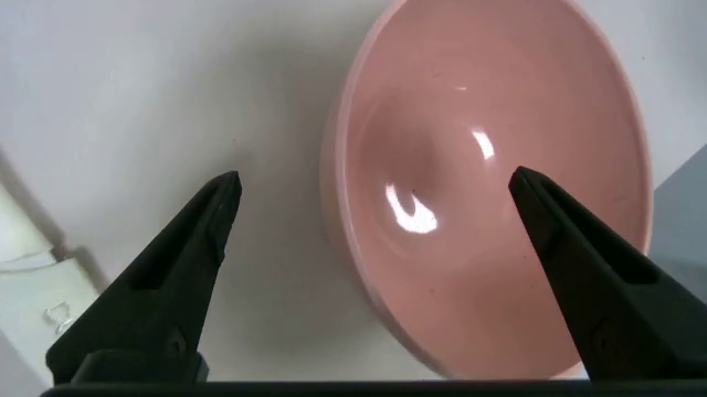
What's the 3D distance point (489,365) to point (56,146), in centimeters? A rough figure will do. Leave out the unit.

19

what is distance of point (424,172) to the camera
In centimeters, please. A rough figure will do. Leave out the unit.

19

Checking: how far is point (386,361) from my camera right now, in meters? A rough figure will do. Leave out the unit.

0.19

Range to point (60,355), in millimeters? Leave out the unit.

64

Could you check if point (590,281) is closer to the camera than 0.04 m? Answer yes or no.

No

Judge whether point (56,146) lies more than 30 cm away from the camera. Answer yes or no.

No

